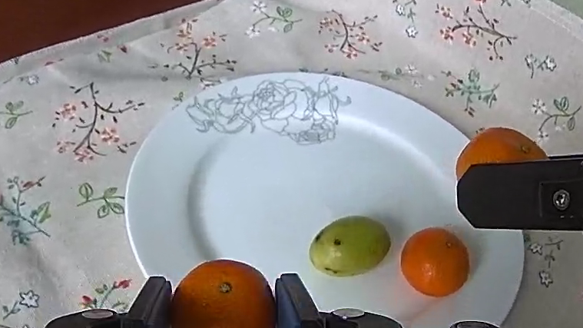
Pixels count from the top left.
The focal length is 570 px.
**Question:** Imagine someone sliding the white plate at [250, 166] over to the green fruit at [352, 246]. Right or left, in the image?
A) right B) left
**Answer:** A

**Question:** For the green fruit at [352, 246] to reach the orange at [224, 312], which depth direction relative to the camera is needed: farther or closer?
A) farther B) closer
**Answer:** B

**Question:** Is the green fruit at [352, 246] narrow enough to fit between fingers with a 50 mm opening?
A) No B) Yes
**Answer:** B

**Question:** In the image, to move the white plate at [250, 166] to the orange at [224, 312], is the direction down or up?
A) down B) up
**Answer:** A

**Question:** To land on the green fruit at [352, 246], should the white plate at [250, 166] move up or down on screen?
A) down B) up
**Answer:** A

**Question:** To get the green fruit at [352, 246] over to the orange at [224, 312], would it have to go right or left in the image?
A) left B) right
**Answer:** A

**Question:** From where the camera sits, is the orange at [224, 312] closer or farther than the white plate at [250, 166]?
A) farther B) closer
**Answer:** B

